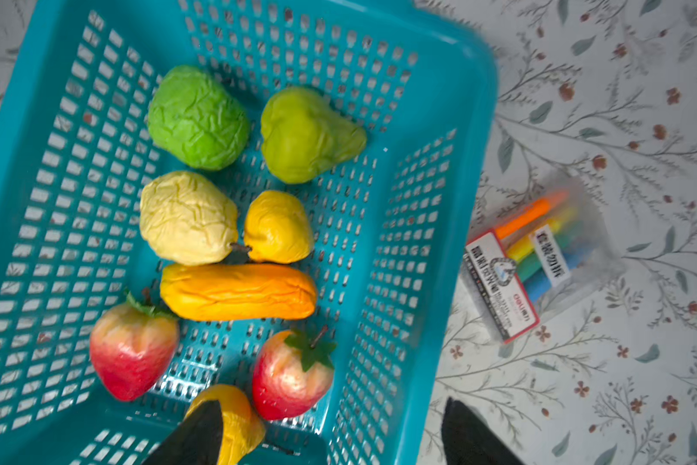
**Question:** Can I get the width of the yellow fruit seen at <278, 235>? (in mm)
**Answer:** ~51 mm

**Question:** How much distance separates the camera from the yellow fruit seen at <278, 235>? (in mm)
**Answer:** ~214 mm

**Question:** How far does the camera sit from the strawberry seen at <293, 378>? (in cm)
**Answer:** ~21.0 cm

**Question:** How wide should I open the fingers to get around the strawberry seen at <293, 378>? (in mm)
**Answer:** ~62 mm

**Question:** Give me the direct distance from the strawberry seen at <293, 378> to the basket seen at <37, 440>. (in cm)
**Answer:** ~17.8 cm

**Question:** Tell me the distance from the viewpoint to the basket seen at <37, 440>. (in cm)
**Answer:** ~19.9 cm

